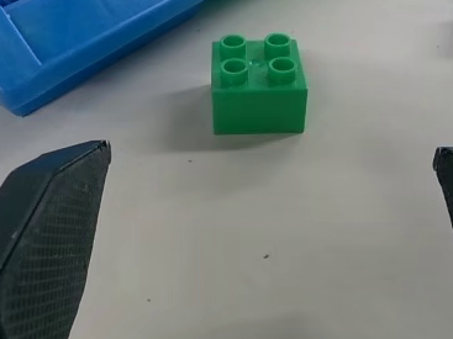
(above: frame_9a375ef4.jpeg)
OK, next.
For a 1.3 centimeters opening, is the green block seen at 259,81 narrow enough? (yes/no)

no

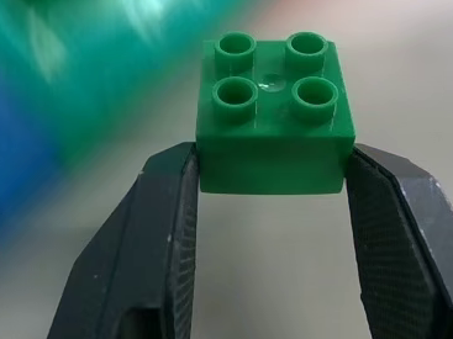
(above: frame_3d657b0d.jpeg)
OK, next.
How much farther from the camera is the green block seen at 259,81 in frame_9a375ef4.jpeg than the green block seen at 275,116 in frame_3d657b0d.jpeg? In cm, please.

6.1 centimeters

